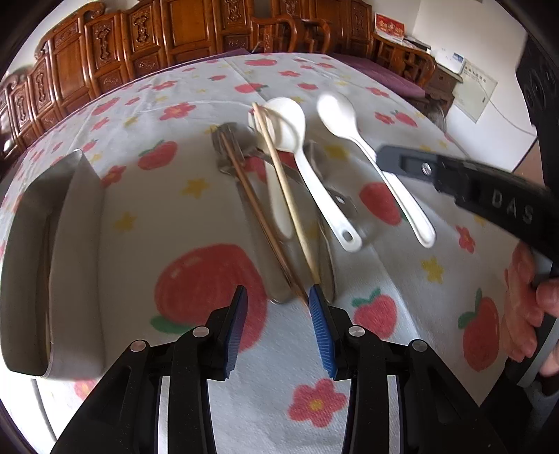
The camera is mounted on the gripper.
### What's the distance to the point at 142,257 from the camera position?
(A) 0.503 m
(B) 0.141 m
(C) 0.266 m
B

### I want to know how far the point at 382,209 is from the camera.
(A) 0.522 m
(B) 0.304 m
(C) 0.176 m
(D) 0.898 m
C

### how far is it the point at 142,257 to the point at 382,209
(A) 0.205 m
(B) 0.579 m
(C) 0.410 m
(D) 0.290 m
A

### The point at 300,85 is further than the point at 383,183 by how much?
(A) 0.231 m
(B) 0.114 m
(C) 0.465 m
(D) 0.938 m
B

